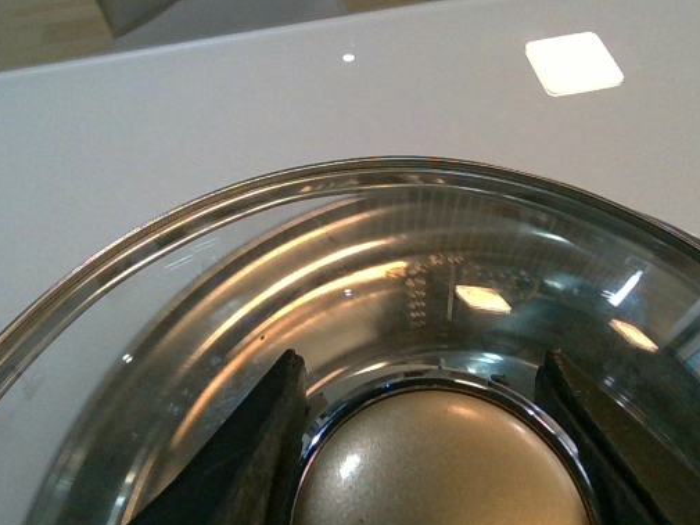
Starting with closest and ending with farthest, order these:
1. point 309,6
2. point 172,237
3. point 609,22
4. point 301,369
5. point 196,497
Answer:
point 196,497
point 301,369
point 172,237
point 609,22
point 309,6

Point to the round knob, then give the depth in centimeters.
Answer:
(442, 500), 7.4 centimeters

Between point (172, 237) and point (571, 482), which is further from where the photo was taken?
point (172, 237)

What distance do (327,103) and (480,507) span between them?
1.349ft

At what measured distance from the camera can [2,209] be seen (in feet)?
1.387

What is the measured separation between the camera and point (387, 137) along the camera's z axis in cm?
42.0

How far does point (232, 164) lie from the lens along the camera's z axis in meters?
0.422

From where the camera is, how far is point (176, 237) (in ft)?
0.581

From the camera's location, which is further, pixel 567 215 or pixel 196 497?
pixel 567 215

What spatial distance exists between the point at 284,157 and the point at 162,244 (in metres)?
0.257

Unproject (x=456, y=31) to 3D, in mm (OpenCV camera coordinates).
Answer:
(95, -206, 484)

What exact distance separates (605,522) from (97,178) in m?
0.436

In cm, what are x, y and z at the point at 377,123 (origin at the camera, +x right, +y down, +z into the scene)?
(2.2, -10.8, 42.9)

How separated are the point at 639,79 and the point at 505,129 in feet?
0.403

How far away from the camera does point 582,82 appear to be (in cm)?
43.2

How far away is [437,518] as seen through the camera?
0.073 metres

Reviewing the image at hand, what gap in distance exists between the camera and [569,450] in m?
0.079

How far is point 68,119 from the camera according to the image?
472 millimetres
